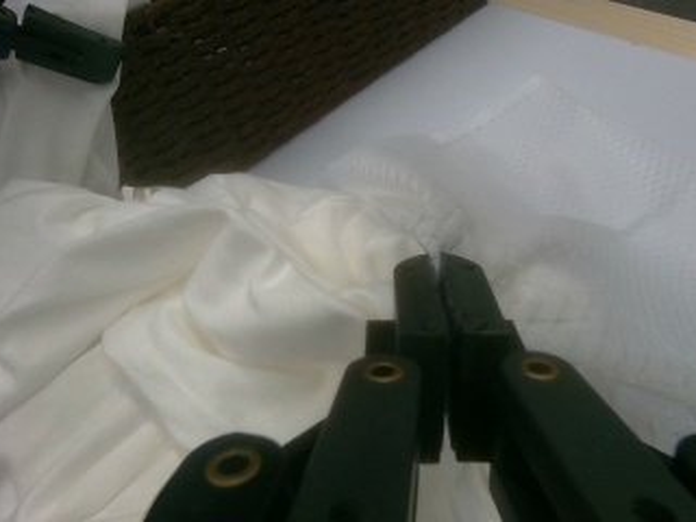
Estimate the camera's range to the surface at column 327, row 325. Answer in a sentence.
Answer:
Along the camera's viewing axis, the surface at column 327, row 325 is 14.4 centimeters out.
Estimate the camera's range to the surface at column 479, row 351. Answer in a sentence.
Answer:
Along the camera's viewing axis, the surface at column 479, row 351 is 7.6 centimeters out.
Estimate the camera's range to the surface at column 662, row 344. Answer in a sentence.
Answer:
Along the camera's viewing axis, the surface at column 662, row 344 is 21.1 centimeters out.
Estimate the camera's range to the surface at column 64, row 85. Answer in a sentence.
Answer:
Along the camera's viewing axis, the surface at column 64, row 85 is 22.3 centimeters out.
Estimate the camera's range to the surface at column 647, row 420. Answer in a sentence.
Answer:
Along the camera's viewing axis, the surface at column 647, row 420 is 19.4 centimeters out.
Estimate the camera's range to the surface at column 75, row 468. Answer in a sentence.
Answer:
Along the camera's viewing axis, the surface at column 75, row 468 is 14.5 centimeters out.
